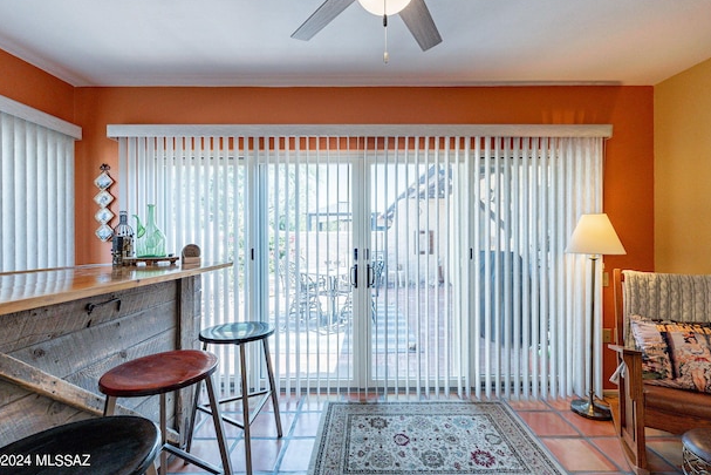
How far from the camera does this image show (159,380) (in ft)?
4.39

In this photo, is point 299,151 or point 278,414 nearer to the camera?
point 278,414

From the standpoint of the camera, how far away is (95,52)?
2.44m

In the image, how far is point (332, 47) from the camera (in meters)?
2.35

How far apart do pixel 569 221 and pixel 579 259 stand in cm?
33

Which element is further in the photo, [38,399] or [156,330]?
[156,330]

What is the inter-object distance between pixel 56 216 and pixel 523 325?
150 inches

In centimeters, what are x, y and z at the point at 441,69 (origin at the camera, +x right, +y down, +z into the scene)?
(67, -131, 265)

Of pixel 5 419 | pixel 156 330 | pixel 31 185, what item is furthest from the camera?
pixel 31 185

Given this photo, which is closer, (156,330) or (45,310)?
(45,310)

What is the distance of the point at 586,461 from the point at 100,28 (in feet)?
13.1

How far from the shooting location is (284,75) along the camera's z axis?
2.77 meters

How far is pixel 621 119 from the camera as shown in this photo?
2851 millimetres

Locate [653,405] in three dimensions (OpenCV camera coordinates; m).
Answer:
(1.73, 0.97, 1.98)

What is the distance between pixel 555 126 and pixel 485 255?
1.18 meters

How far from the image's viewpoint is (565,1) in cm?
186

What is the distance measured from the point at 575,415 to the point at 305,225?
8.28 feet

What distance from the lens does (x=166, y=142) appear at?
283 cm

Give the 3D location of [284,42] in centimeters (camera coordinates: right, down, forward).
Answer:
(-48, -131, 230)

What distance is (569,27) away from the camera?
209 cm

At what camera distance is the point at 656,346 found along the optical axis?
2193 millimetres

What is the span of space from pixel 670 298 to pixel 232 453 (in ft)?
10.2

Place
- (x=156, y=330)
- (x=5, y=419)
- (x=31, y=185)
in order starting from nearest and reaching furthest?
(x=5, y=419)
(x=156, y=330)
(x=31, y=185)
